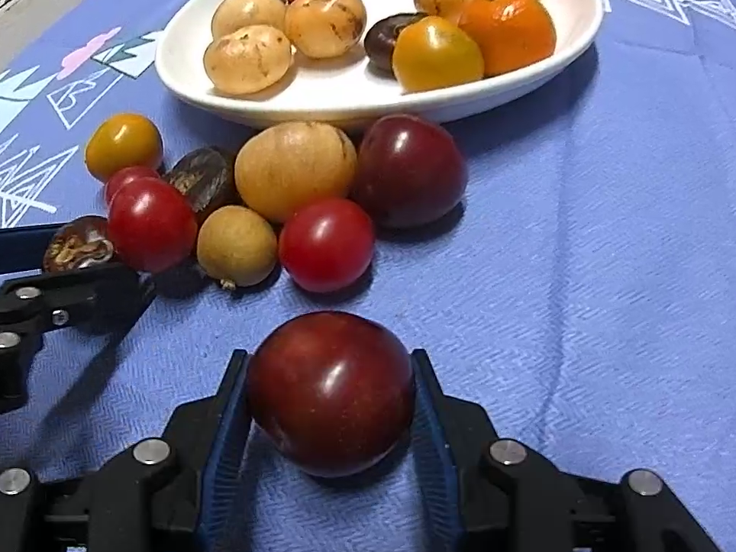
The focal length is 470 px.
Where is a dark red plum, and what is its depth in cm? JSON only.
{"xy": [331, 391], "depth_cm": 9.9}
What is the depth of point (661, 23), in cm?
22.5
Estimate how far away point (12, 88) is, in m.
0.384
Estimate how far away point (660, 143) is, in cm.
16.6
